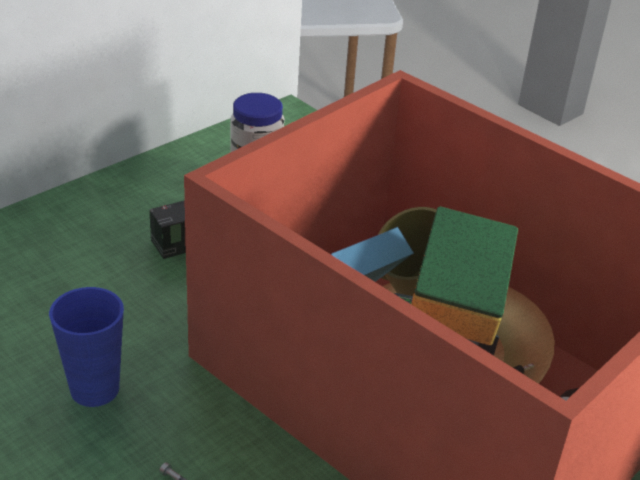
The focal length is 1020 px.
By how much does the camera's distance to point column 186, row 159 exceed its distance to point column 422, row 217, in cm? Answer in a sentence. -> Subtracting the depth of point column 422, row 217 from that of point column 186, row 159 gives 31.5 centimeters.
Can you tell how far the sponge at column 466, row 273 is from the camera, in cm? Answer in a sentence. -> The depth at the sponge at column 466, row 273 is 85.4 centimeters.
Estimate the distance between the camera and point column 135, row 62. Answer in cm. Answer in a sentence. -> In this image, the depth of point column 135, row 62 is roughly 124.8 centimeters.
